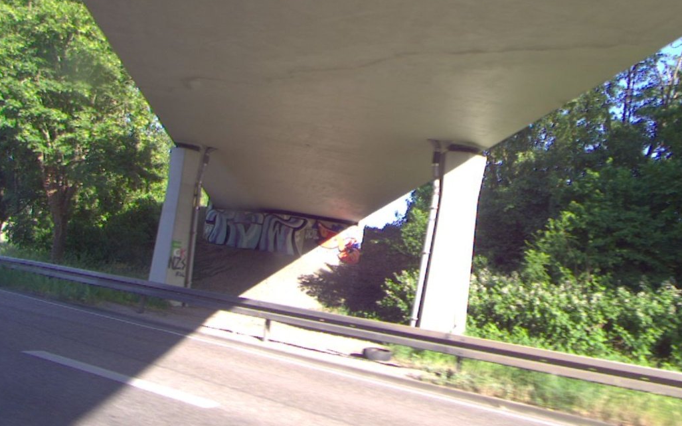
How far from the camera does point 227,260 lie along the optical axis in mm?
34935

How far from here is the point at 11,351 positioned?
26.4ft

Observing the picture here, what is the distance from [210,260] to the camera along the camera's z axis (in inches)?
1385

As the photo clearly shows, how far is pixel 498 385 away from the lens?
9099 millimetres

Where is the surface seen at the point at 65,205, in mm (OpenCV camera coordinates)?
(-10397, -234, 25375)

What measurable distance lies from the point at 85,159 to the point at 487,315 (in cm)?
1682

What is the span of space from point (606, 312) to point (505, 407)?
1052cm

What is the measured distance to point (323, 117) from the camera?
14788 millimetres

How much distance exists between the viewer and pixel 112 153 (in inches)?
885

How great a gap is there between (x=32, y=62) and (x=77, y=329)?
1414cm

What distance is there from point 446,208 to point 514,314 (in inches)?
202

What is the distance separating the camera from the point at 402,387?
9.33m

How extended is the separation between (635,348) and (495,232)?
9.72m

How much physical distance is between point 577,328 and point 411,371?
31.4ft

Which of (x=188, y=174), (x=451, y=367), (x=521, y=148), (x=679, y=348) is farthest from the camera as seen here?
(x=521, y=148)

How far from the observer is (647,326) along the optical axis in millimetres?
17044

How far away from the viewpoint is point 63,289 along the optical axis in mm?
16479

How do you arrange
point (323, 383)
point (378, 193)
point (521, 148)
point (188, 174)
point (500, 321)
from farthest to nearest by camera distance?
point (521, 148)
point (378, 193)
point (188, 174)
point (500, 321)
point (323, 383)

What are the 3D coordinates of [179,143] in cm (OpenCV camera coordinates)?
(-489, -201, 2040)

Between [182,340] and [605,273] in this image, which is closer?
[182,340]

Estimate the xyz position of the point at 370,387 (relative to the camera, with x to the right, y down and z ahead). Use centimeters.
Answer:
(43, 235, 896)

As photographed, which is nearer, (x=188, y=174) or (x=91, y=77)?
(x=188, y=174)

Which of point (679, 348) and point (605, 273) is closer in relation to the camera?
point (679, 348)
